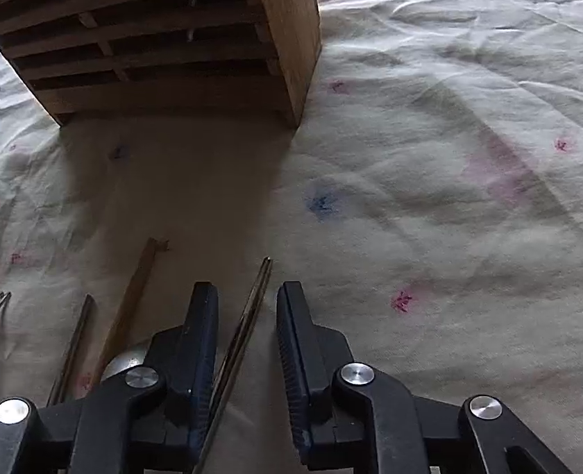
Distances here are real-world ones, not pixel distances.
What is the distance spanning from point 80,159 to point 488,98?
0.187 m

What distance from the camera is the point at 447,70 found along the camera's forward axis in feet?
0.550

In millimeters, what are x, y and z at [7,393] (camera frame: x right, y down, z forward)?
(-106, 64, 131)

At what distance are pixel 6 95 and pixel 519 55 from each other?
31.8 centimetres

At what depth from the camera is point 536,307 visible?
114 millimetres

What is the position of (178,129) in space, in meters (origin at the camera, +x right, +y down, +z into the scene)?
(-0.050, -0.047, 0.181)

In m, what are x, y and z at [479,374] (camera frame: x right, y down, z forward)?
(0.054, 0.040, 0.110)

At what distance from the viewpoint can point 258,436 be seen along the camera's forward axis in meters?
0.113

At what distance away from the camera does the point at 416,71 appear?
0.562 ft

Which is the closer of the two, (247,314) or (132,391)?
(132,391)

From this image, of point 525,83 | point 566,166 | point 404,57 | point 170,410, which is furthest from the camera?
point 404,57

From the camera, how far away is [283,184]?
0.513 ft

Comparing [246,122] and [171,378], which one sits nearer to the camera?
[171,378]

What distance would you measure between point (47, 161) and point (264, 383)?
159 mm

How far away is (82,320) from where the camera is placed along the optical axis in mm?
141

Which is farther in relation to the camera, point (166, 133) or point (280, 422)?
point (166, 133)

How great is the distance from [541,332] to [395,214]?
63 mm

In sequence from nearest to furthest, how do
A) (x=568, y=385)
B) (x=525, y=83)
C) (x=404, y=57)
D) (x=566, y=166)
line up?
(x=568, y=385), (x=566, y=166), (x=525, y=83), (x=404, y=57)

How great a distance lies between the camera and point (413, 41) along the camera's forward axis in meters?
0.181

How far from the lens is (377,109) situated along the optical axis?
165 mm

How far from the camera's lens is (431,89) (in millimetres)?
164

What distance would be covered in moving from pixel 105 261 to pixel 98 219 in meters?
0.022

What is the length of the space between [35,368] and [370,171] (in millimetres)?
144
